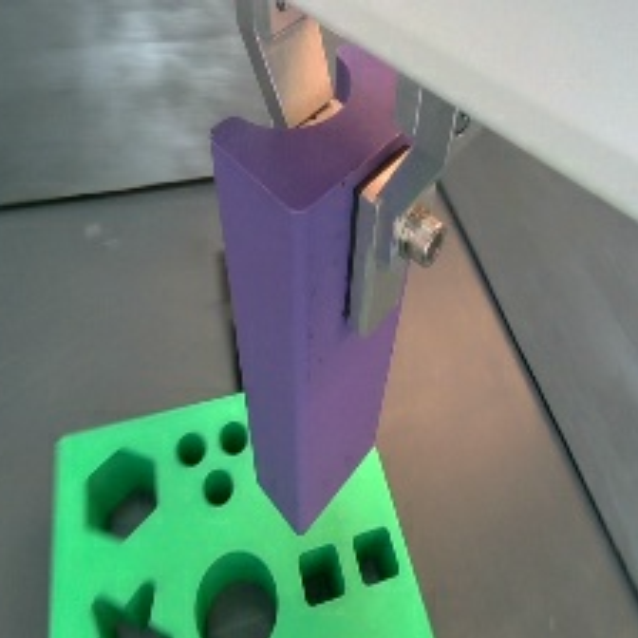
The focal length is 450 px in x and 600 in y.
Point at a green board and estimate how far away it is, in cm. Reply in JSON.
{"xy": [166, 534], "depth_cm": 29.9}
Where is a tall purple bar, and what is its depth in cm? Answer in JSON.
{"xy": [314, 388], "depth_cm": 15.8}
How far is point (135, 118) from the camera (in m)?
0.51
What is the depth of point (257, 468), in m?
0.22
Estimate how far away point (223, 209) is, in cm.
13.2
